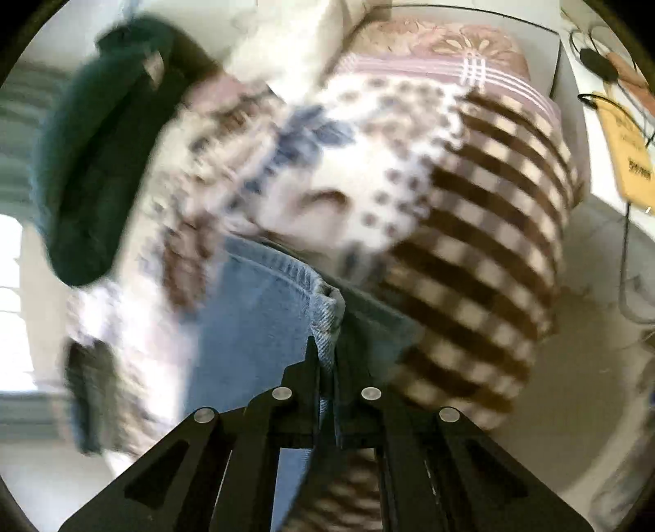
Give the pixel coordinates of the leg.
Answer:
[254, 327]

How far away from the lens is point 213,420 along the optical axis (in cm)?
5.7

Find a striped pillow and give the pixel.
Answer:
(442, 61)

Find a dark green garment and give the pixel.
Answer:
(98, 164)

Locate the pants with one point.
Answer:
(324,311)

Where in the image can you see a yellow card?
[626,156]
